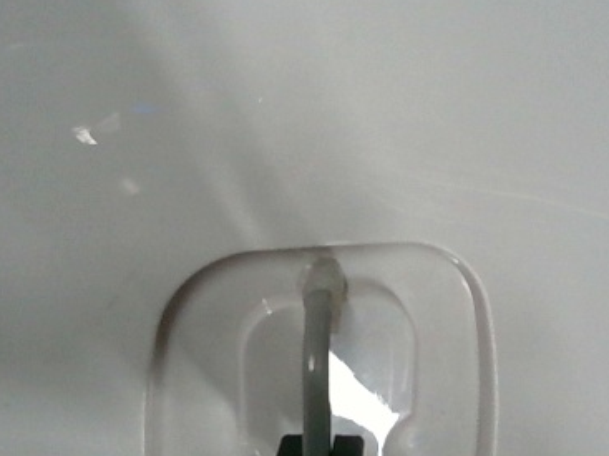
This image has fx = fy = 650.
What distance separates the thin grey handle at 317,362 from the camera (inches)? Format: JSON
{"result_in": 5.7}
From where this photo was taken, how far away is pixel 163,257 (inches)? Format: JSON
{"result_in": 6.1}
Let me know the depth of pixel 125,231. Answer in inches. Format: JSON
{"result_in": 6.0}
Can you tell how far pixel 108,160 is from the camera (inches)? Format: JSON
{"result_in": 5.9}
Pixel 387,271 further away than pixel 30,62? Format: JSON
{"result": true}
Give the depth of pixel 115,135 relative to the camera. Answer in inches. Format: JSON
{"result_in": 5.8}
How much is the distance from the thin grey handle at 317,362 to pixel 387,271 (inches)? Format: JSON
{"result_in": 1.4}
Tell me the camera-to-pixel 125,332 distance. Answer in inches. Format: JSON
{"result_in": 6.2}
